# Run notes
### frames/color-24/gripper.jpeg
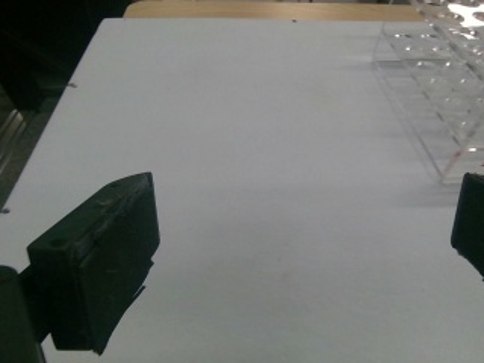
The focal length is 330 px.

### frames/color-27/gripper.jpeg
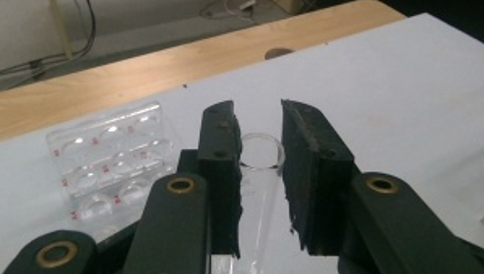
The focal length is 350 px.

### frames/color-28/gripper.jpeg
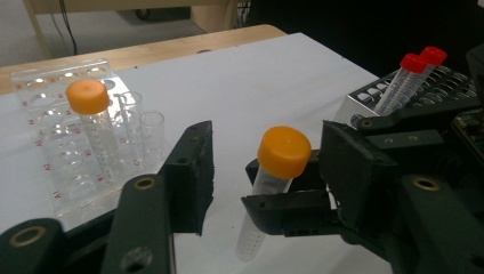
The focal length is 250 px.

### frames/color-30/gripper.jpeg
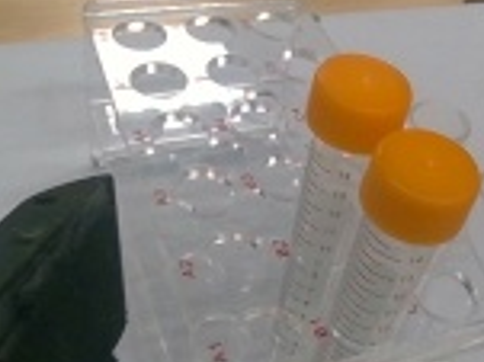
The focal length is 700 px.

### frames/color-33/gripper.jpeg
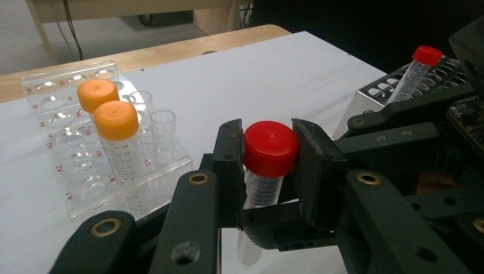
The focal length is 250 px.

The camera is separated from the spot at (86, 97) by 13.6 centimetres.
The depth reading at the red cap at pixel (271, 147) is 9.3 centimetres.
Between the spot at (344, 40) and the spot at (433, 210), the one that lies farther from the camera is the spot at (344, 40).
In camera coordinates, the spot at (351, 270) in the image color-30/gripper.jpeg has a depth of 14.5 centimetres.
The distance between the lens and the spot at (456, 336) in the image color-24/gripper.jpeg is 14.4 centimetres.
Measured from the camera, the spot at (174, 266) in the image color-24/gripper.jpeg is 16.9 centimetres away.
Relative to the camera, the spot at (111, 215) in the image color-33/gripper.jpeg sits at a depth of 6.0 centimetres.
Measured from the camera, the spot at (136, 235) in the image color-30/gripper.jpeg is 17.9 centimetres away.
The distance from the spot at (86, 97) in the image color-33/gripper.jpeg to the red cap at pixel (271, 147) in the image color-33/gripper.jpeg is 10.9 centimetres.
